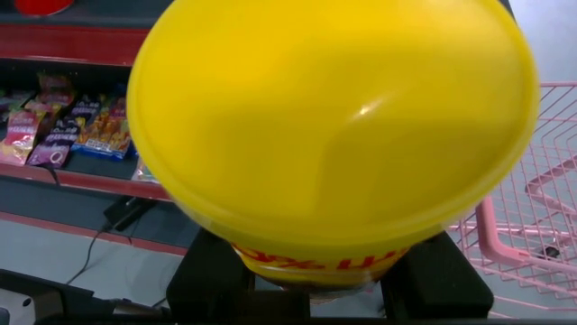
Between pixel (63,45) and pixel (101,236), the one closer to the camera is pixel (63,45).
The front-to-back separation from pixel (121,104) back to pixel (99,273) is 30 cm.
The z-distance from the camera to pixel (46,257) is 116 cm.
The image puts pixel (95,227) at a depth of 110 cm.
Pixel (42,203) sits 117 cm from the camera.
